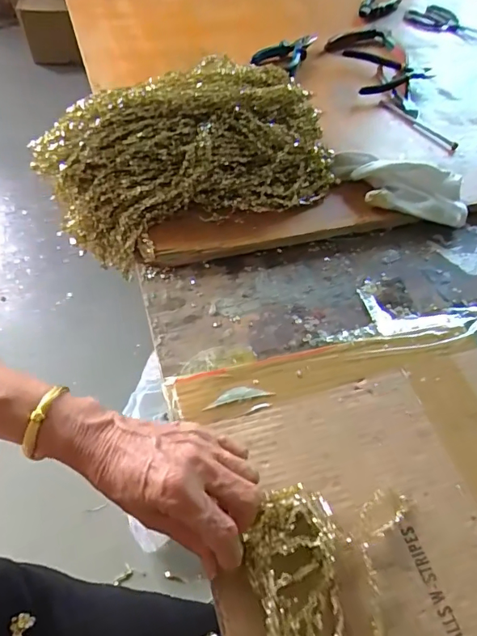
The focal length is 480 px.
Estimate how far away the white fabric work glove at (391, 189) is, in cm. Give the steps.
Edges: (333, 172), (467, 206)
Real span across the line of sight ≈ 16.1 cm
Span in the image = √((467 - 333)² + (206 - 172)²) = 138 px
Distance from the camera = focal length × real span / span in the image = 480 × 16.1 / 138 = 56.0 cm
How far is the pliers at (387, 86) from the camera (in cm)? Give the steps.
Edges: (341, 54), (431, 77)
Real span across the line of sight ≈ 14.7 cm
Span in the image = √((431 - 341)² + (77 - 54)²) = 93 px
Distance from the camera = focal length × real span / span in the image = 480 × 14.7 / 93 = 75.9 cm
